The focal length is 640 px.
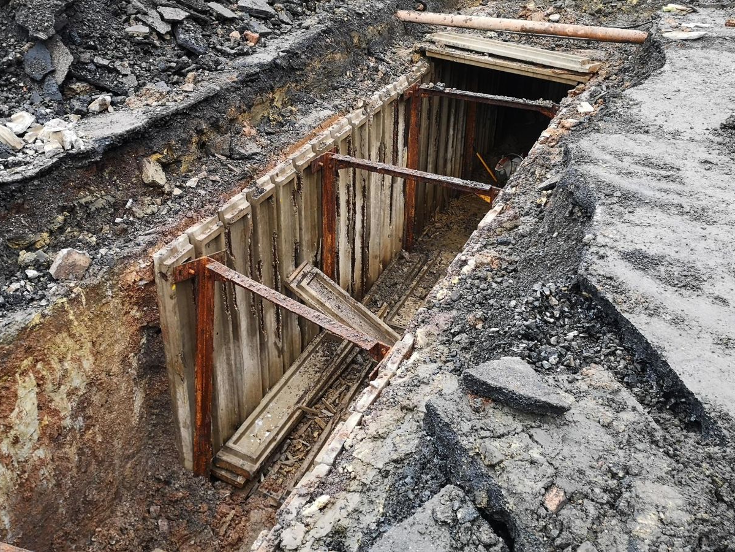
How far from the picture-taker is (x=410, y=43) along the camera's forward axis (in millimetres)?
8460

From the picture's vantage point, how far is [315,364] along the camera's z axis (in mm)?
6467

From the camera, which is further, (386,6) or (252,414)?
(386,6)

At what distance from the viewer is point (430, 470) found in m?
2.43

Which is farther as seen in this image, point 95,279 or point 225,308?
point 225,308

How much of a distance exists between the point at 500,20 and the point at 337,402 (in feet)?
15.5

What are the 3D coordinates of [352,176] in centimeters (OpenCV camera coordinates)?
(-16, -103, 656)

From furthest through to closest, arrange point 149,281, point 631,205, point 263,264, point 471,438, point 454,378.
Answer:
point 263,264
point 149,281
point 631,205
point 454,378
point 471,438

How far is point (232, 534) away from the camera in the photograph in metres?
5.21

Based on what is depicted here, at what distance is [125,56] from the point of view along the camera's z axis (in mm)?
5925

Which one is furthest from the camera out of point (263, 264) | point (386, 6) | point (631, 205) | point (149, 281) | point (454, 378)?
point (386, 6)

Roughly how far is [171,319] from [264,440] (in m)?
1.63

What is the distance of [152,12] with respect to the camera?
6.31m

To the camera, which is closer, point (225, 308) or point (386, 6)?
point (225, 308)

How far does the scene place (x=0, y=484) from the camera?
3.98m

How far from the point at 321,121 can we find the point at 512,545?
5.04 meters

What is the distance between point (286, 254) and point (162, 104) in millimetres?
1681

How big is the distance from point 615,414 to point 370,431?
992 mm

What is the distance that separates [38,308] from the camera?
4.06m

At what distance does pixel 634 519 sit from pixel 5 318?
372 centimetres

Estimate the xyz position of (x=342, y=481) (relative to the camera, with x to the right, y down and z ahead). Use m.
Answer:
(-0.10, 0.82, 2.54)

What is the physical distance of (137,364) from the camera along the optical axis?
15.4 feet

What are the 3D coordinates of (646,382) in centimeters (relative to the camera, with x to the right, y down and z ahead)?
(116, 44, 266)
